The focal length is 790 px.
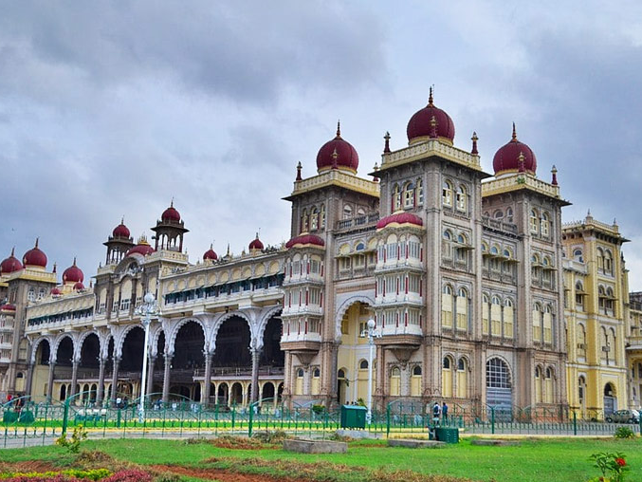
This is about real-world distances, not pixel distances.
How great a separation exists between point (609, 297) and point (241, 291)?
102 feet

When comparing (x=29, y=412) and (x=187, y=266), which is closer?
(x=29, y=412)

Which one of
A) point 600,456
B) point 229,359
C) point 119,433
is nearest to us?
point 600,456

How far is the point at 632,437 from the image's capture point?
34475 mm

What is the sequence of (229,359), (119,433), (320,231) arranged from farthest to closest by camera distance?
(229,359) > (320,231) > (119,433)

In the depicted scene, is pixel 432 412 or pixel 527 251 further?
pixel 527 251

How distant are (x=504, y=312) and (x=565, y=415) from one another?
912cm

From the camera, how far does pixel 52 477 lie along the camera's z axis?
50.7 ft

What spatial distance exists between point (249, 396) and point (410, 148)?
83.4 ft

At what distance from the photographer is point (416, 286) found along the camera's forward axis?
4815 cm

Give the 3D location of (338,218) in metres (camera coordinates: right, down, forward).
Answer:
(1.21, -1.58, 55.81)

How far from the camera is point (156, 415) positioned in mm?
38515

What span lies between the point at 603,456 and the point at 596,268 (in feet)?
176

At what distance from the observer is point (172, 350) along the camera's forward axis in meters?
70.3

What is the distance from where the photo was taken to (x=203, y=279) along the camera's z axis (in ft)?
223

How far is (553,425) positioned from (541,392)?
1015cm

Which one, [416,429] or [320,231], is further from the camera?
[320,231]

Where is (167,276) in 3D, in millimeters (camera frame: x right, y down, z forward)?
(-14220, 3291, 72713)

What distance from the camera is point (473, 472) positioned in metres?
18.1

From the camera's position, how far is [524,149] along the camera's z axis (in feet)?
192

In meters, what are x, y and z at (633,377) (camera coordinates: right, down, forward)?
(27.92, 12.14, 70.01)

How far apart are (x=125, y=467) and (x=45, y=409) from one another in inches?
586

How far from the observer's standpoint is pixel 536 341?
54879mm
